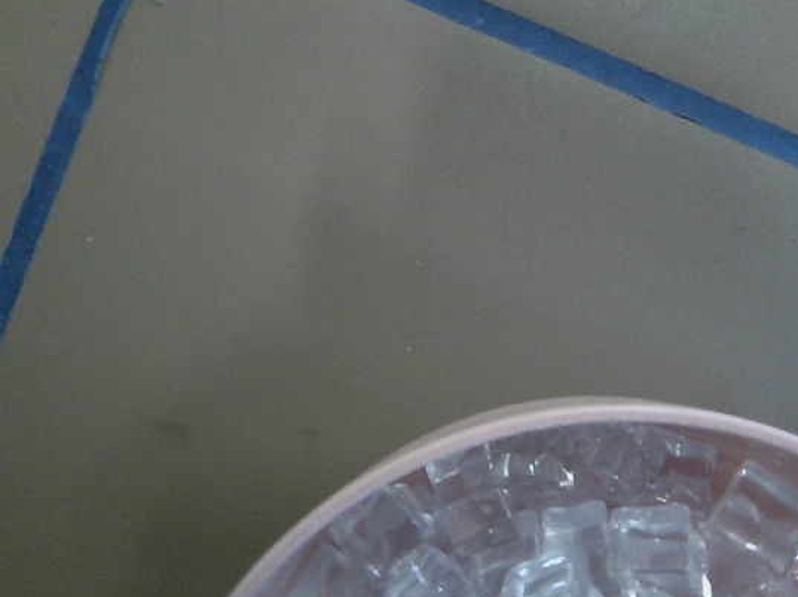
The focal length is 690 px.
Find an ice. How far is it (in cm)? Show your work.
Location: (659, 553)
Opposite edges: (609, 563), (706, 556)
Apparent size = sqrt((706 - 609)**2 + (563 - 556)**2) = 97 px
Physical size ~ 2.7 cm
Distance from the camera = focal length * physical size / apparent size = 690 * 2.7 / 97 = 19.2 cm
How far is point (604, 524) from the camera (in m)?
0.191
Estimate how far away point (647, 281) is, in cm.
23.9
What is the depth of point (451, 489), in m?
0.191
